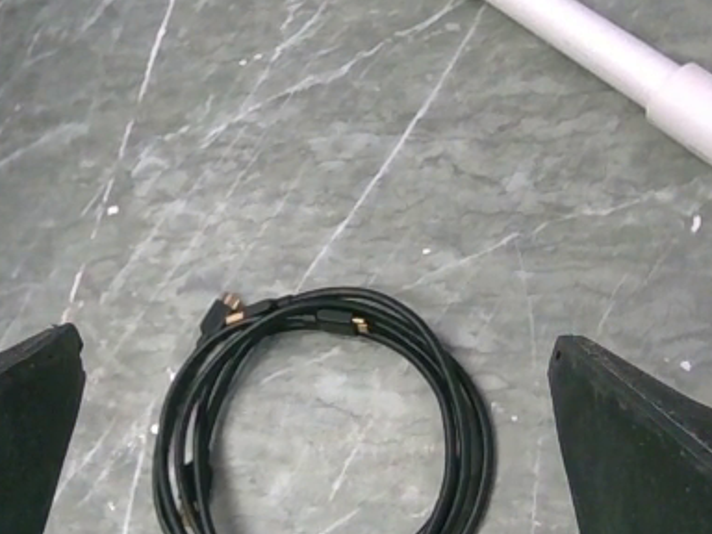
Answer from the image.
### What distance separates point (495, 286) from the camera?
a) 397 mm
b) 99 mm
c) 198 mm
a)

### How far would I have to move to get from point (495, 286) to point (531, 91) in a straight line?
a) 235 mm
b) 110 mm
b)

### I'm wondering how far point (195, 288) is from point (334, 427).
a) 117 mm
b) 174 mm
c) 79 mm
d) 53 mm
a)

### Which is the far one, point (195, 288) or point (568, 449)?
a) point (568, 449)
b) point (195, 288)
b)

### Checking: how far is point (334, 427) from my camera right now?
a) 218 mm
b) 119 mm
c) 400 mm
c)

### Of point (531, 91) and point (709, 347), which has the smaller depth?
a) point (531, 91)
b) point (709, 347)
b)

